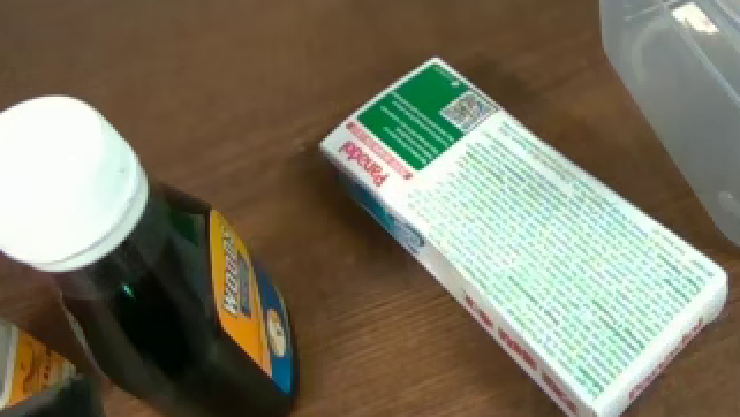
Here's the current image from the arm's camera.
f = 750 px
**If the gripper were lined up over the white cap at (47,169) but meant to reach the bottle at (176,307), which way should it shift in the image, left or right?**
right

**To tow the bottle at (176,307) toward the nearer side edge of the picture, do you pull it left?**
yes

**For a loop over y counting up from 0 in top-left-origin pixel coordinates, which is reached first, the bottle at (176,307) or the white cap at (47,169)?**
the white cap

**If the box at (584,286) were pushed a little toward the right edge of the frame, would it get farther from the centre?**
yes

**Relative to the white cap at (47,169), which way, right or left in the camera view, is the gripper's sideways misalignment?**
right

